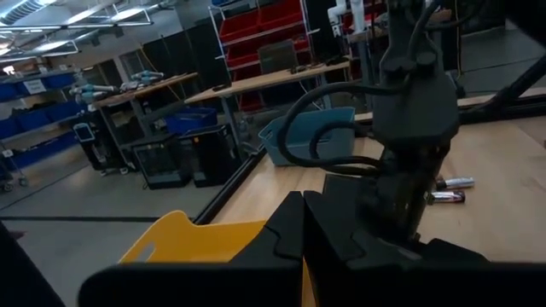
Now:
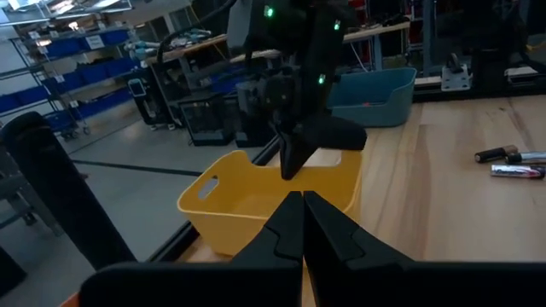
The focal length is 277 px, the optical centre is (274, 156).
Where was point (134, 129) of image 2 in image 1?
[81, 176]
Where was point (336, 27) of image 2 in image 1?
moved
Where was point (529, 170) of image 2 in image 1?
[453, 195]
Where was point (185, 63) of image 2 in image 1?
[137, 105]
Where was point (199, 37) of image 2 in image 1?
[151, 80]
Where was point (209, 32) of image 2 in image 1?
[162, 74]
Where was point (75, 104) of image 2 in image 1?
[9, 153]
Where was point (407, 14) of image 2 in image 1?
[346, 54]
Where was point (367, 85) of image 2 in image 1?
[313, 124]
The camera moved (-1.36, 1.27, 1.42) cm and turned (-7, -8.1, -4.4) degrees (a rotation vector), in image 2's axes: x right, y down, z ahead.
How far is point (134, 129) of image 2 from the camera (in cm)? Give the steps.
Same point in image 1: (81, 176)
Lens distortion: small
Corrected for the turn = (81, 176) rotated by (7, 8.1, 4.4) degrees = (134, 130)
Disparity in y = 130 - 129 = 1 px, too small to triangulate
Estimated depth ≈ 443.8 cm
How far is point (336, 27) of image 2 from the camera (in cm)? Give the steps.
Same point in image 1: it moved, so can't triangulate
Estimated depth ≈ 29.7 cm
